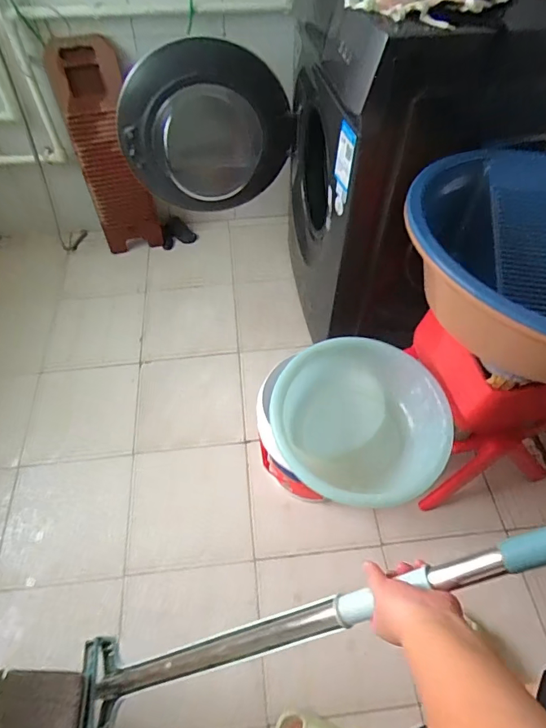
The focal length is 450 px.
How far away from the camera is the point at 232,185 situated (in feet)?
4.436

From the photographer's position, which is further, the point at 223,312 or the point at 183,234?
the point at 183,234

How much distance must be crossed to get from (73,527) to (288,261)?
1099 mm

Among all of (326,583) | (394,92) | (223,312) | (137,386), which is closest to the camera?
(394,92)

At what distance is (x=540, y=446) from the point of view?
3.762ft

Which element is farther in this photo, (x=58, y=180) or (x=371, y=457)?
(x=58, y=180)

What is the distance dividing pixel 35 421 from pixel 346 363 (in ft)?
2.835

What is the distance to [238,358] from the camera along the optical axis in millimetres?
1389

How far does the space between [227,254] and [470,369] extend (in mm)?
1097

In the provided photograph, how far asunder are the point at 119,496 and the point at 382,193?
0.952 metres

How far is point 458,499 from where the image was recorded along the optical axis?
111.9 centimetres

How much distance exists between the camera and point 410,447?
869 millimetres

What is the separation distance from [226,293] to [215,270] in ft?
0.379

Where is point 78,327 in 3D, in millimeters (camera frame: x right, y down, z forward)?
(-690, -131, 1586)

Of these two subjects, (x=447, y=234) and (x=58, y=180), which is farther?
(x=58, y=180)

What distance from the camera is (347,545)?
1068 mm

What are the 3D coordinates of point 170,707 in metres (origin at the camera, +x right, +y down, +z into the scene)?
(-0.205, 0.682, 0.890)

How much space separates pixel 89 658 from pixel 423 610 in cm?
58.5

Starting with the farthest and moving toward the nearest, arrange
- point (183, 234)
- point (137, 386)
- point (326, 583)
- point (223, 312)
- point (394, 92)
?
point (183, 234) > point (223, 312) > point (137, 386) > point (326, 583) > point (394, 92)

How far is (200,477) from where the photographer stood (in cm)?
117.9

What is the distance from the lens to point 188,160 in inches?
50.98

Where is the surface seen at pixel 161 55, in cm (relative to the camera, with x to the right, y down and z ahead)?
(-27.1, -74.7, 108.5)

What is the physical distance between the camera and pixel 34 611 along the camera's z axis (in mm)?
1007
